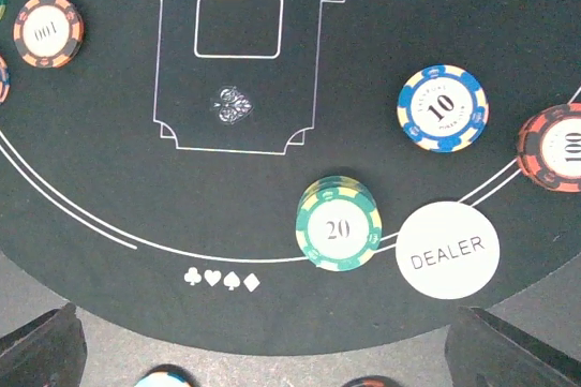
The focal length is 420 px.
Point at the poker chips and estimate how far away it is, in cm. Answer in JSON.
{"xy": [442, 108], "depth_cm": 19.8}
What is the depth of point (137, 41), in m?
0.230
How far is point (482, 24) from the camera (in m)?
0.201
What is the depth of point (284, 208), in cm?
21.9
